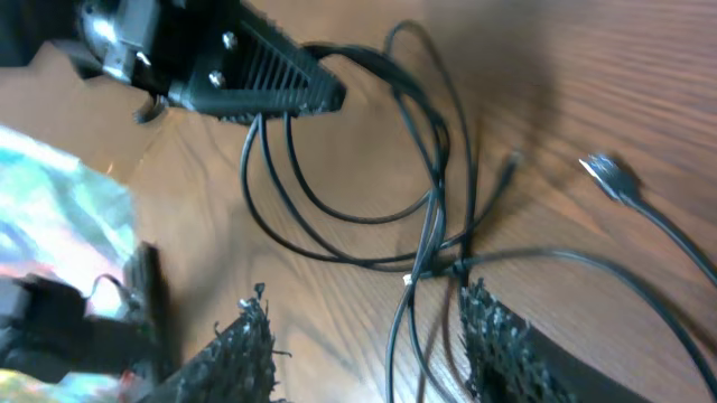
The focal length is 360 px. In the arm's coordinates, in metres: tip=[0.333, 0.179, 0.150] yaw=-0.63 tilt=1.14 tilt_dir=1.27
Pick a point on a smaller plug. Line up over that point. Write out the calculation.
Smaller plug: pixel (616, 179)
Where the gripper would land: (520, 394)
Error right in the picture ≈ 0.085 m
Error up in the picture ≈ 0.106 m
Picture right, in the arm's axes = (cos(yaw), sin(yaw)) = (cos(-0.63), sin(-0.63)) = (0.808, -0.589)
Picture up, in the arm's axes = (-sin(yaw), cos(yaw)) = (0.589, 0.808)
Move = error right · picture right + error up · picture up = 0.085 · (0.808, -0.589) + 0.106 · (0.589, 0.808) = (0.131, 0.036) m
Goal = tip + move = (0.333, 0.179) + (0.131, 0.036) = (0.464, 0.215) m
Length of the move = √(0.131² + 0.036²) = 0.136 m
Lined up before moving (within 0.02 m)? 0.136 ≥ 0.02, so no
